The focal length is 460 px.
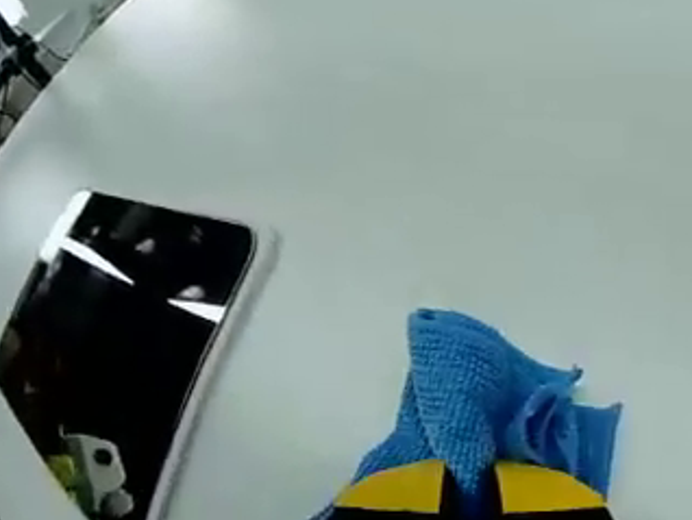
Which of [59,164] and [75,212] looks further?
[59,164]

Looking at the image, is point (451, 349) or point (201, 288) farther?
point (201, 288)

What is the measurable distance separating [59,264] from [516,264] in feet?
0.925

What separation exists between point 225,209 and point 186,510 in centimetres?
13.5

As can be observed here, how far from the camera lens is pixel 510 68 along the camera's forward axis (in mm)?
193

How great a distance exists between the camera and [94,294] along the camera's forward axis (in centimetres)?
22.8

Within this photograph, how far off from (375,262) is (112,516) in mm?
156

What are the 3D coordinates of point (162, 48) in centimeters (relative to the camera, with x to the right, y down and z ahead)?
(-20.5, -21.7, 42.0)

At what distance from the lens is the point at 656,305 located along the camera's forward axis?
0.115m

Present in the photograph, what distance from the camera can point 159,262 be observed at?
21.4 cm

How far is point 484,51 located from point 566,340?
6.15 inches

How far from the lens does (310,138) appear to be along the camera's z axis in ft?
0.722

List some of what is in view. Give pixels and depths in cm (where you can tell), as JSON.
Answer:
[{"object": "mirror", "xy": [116, 349]}, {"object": "cleaning cloth", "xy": [475, 403], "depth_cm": 10.1}]

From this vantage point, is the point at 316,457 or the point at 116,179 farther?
the point at 116,179

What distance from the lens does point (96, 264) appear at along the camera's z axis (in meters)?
0.242

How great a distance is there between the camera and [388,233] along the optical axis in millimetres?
170

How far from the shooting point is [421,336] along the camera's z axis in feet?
0.390

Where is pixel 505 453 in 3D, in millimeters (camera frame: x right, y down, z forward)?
(36, 46, 96)
